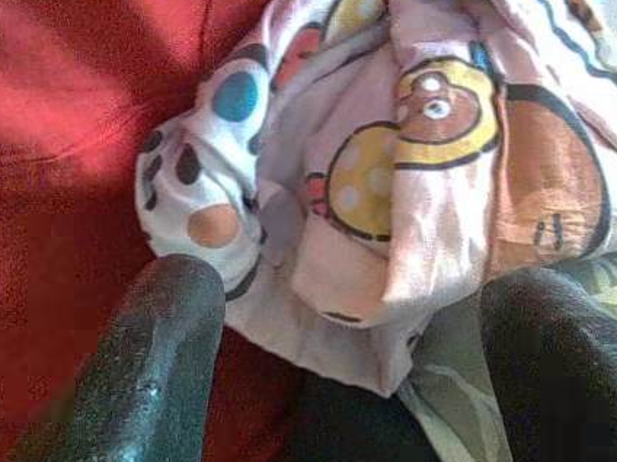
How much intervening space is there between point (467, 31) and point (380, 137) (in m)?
0.084

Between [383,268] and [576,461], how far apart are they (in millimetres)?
223

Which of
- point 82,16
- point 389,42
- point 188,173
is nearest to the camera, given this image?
point 82,16

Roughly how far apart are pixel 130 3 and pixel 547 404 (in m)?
0.244

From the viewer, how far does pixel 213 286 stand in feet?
0.315

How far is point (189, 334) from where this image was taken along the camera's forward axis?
3.06 inches

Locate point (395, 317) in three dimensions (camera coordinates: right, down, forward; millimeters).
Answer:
(41, 42, 282)

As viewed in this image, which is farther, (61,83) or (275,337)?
(275,337)

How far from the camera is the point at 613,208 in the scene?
0.295 metres

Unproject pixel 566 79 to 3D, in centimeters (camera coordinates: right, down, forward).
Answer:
(14.1, -8.3, 32.4)

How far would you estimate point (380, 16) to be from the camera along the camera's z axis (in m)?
0.366

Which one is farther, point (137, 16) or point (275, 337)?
point (275, 337)

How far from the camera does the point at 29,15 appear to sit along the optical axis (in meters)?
0.222

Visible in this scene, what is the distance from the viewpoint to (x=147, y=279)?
9.3cm

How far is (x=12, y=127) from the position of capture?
0.244 meters

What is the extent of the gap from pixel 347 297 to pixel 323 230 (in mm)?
42

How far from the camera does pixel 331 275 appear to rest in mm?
311

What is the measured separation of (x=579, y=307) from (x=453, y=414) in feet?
1.148

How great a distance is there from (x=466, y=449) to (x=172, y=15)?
0.332m

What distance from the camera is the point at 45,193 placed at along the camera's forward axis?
284mm

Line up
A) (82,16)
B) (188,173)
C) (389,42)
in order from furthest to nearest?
1. (389,42)
2. (188,173)
3. (82,16)

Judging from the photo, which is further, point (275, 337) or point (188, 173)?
point (275, 337)

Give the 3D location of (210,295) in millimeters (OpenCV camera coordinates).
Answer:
(-16, 10, 93)
